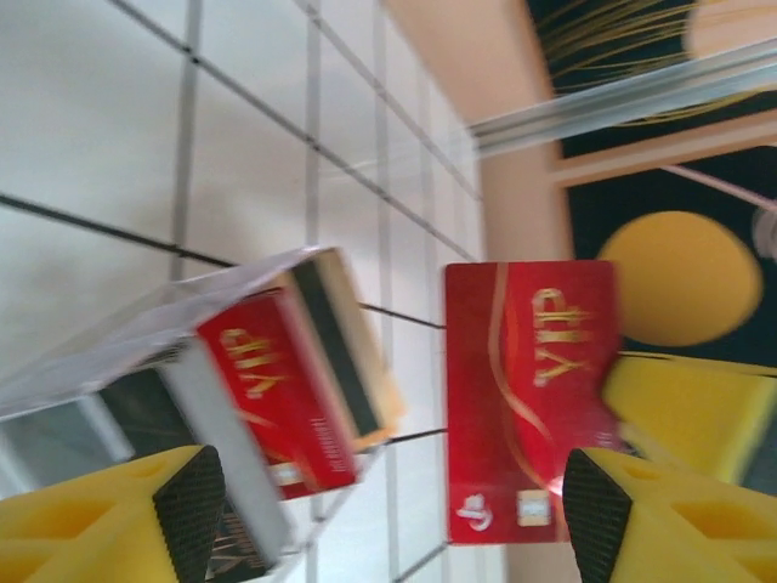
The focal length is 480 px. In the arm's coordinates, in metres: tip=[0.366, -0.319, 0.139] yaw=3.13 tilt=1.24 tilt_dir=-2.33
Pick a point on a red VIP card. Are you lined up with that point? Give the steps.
Red VIP card: pixel (532, 340)
Going straight down, the gripper lands at: (90, 460)
Gap right in the picture ≈ 0.058 m
Gap up in the picture ≈ 0.035 m
Picture right, in the arm's axes = (cos(yaw), sin(yaw)) = (cos(3.13), sin(3.13)) = (-1.000, 0.012)
Picture up, in the arm's axes = (-sin(yaw), cos(yaw)) = (-0.012, -1.000)
Move = gap right × picture right + gap up × picture up = 0.058 × (-1.000, 0.012) + 0.035 × (-0.012, -1.000) = (-0.058, -0.034) m
New position = tip + move = (0.366, -0.319) + (-0.058, -0.034) = (0.308, -0.353) m
Distance to move = √((-0.058)² + (-0.034)²) = 0.067 m
Lined up (within 0.02 m)? 0.067 ≥ 0.02, so no
